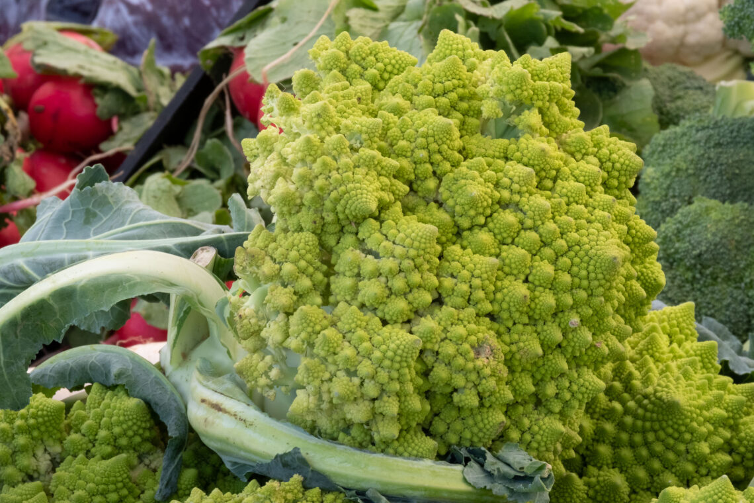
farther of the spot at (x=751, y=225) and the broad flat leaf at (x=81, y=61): broad flat leaf at (x=81, y=61)
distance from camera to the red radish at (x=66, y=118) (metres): 0.449
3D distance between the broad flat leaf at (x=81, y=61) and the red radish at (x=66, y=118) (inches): 1.1
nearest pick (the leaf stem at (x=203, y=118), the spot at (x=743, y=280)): spot at (x=743, y=280)
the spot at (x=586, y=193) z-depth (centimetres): 28.5
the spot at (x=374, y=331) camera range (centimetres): 27.1
